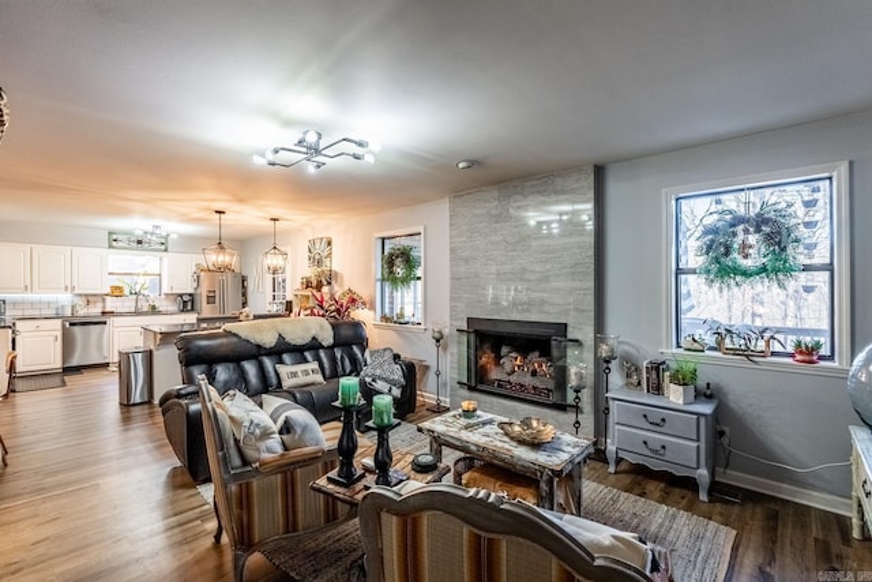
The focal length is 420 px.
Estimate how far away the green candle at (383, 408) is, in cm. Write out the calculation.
Opposite edges: (382, 394), (382, 426)
Actual size ≈ 15.2 cm
Size in the image = 426 − 394 = 32 px
Distance from the camera = focal length × actual size / size in the image = 420 × 15.2 / 32 = 199.5 cm
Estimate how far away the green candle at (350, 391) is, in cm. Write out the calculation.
Opposite edges: (349, 376), (349, 406)
Actual size ≈ 14.3 cm
Size in the image = 406 − 376 = 30 px
Distance from the camera = focal length × actual size / size in the image = 420 × 14.3 / 30 = 200.2 cm
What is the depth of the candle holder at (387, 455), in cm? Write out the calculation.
Opposite edges: (384, 424), (391, 486)
Actual size ≈ 29.7 cm
Size in the image = √((391 − 384)² + (486 − 424)²) = 62 px
Distance from the camera = focal length × actual size / size in the image = 420 × 29.7 / 62 = 201.2 cm
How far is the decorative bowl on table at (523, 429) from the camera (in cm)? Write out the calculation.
Opposite edges: (501, 430), (556, 430)
Actual size ≈ 33.2 cm
Size in the image = 556 − 501 = 55 px
Distance from the camera = focal length × actual size / size in the image = 420 × 33.2 / 55 = 253.5 cm
